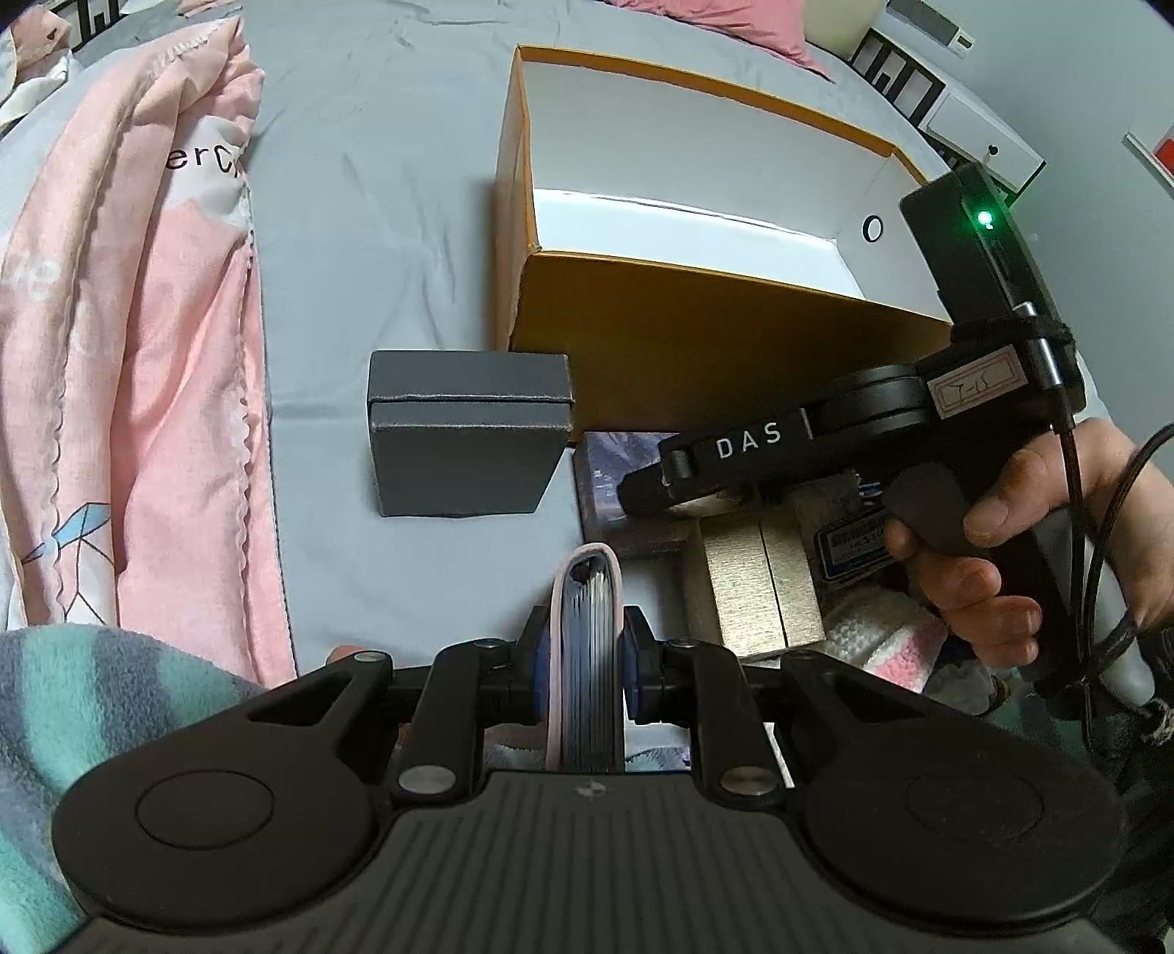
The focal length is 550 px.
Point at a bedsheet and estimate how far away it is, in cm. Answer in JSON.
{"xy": [382, 184], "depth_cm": 32.9}
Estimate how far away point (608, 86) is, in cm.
27.4
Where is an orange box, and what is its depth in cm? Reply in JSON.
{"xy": [720, 309], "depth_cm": 19.2}
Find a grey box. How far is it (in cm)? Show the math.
Location: (470, 434)
Edge pixels: (368, 434), (570, 434)
Apparent size = 570 - 368 = 202 px
Physical size ~ 7.1 cm
Depth = focal length * physical size / apparent size = 550 * 7.1 / 202 = 19.3 cm
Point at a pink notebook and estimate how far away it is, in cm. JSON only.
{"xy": [588, 624], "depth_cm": 13.7}
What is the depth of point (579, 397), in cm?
23.5
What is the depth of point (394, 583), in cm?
22.3
